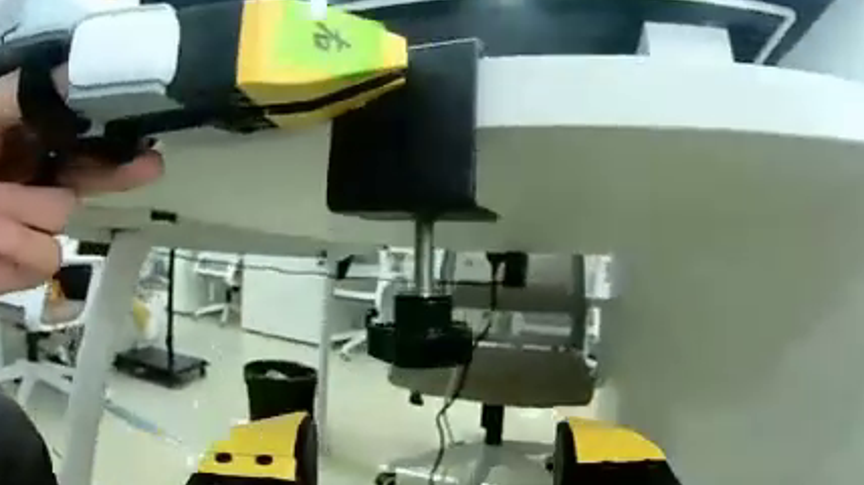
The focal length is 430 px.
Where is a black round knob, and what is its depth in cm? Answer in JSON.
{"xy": [422, 328], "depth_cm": 13.9}
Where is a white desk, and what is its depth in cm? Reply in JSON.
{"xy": [725, 104], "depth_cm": 10.8}
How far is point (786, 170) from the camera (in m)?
0.13
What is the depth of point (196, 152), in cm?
18.4
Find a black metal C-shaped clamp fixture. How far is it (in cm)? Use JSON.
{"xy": [406, 162], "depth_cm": 12.8}
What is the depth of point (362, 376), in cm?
224.7
